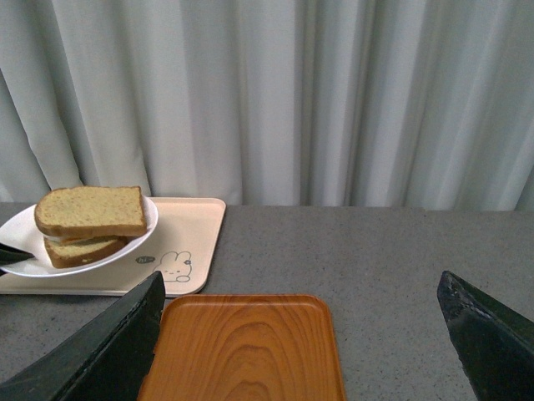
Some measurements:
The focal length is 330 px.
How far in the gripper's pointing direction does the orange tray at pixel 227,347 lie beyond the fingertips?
18 cm

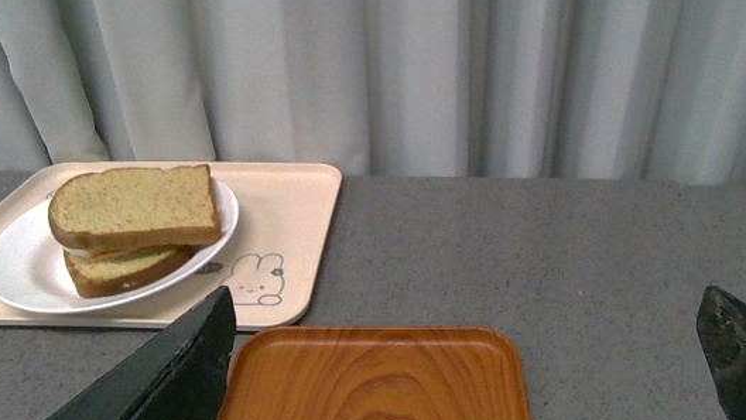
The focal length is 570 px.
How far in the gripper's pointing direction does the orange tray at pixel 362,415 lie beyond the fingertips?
18 cm

